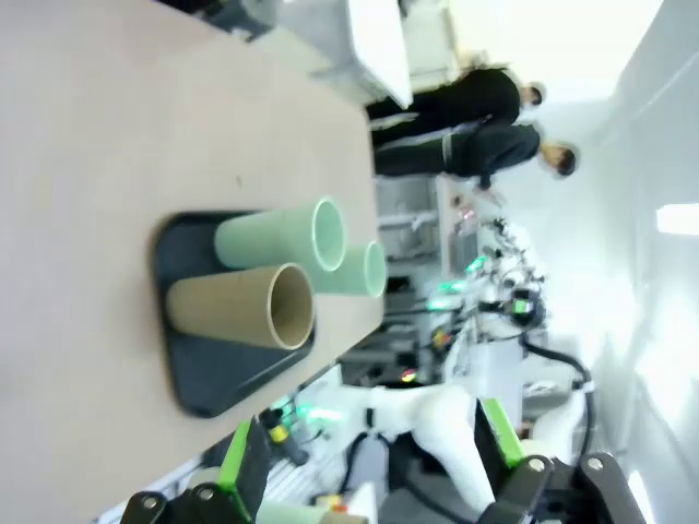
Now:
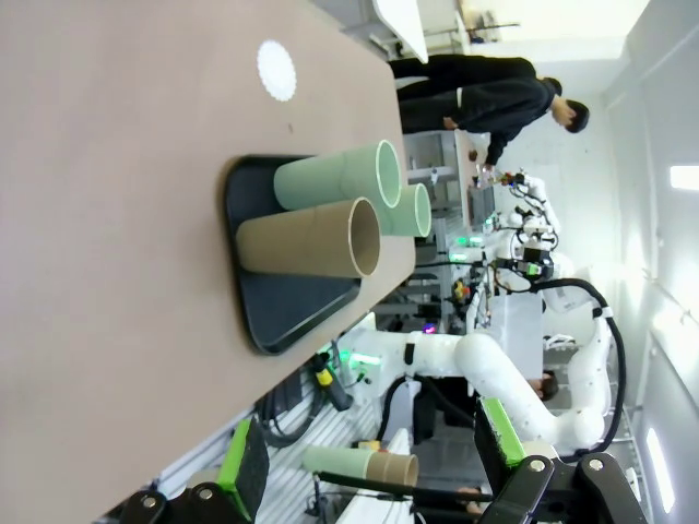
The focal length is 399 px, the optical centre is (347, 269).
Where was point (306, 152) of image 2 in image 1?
[254, 206]
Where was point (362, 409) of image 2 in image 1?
[322, 464]
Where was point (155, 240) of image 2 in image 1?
[78, 301]
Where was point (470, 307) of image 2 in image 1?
[449, 354]
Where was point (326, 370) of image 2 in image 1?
[279, 427]
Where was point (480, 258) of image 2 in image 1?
[459, 305]
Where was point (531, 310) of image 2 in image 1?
[512, 358]
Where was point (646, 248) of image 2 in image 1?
[632, 293]
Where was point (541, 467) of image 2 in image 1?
on the gripper
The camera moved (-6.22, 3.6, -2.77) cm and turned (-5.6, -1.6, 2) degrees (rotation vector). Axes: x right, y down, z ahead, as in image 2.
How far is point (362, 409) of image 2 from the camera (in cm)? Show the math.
Same point in image 1: (322, 464)
Lens distortion: too large to triangulate
Depth by eye ≈ 111.8 cm
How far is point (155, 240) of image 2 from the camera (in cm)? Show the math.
Same point in image 1: (78, 301)
Lens distortion: too large to triangulate
Depth by eye ≈ 36.2 cm
